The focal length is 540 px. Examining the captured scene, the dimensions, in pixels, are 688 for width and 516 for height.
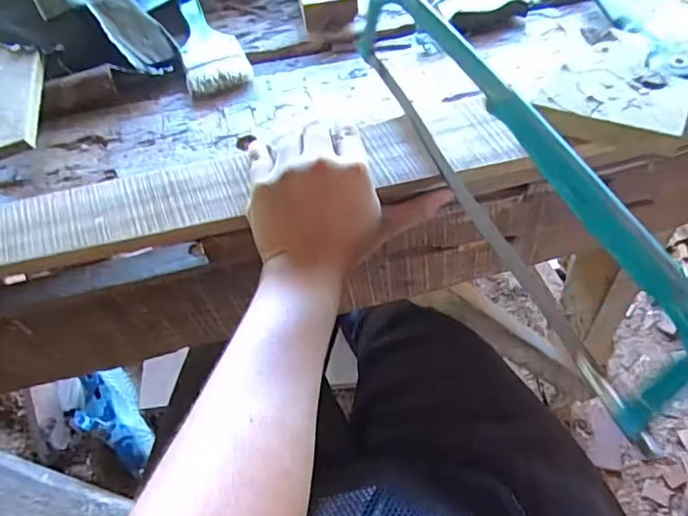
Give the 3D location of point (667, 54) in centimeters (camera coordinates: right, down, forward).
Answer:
(27.7, -17.5, 45.6)

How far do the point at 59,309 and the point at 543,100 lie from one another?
0.40 m

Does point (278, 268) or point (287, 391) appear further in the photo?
point (278, 268)

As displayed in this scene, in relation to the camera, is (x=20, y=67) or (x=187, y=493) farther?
(x=20, y=67)

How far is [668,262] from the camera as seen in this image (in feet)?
0.79

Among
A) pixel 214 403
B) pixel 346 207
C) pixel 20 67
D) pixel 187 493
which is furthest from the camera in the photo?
pixel 20 67

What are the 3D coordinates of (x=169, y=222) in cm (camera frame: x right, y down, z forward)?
(-12.6, -2.6, 38.6)

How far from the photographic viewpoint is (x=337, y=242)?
1.184 feet

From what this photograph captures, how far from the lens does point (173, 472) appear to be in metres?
0.25

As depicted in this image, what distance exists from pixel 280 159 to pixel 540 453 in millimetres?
294

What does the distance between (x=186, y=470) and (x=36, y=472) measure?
0.88 meters

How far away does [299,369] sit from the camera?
31.0 cm

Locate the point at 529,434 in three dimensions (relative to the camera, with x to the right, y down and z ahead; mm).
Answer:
(147, 140, 427)

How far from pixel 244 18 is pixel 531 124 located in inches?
16.09

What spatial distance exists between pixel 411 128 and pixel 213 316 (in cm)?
23.0

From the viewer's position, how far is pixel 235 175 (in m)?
0.40

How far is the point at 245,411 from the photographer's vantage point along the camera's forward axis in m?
0.28

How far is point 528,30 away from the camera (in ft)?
1.77

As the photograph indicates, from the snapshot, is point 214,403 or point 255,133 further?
point 255,133

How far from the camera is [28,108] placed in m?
0.45

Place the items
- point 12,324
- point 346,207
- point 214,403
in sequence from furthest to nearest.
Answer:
point 12,324 > point 346,207 > point 214,403

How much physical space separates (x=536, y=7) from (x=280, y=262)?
41.8cm

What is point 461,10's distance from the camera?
53.7 centimetres
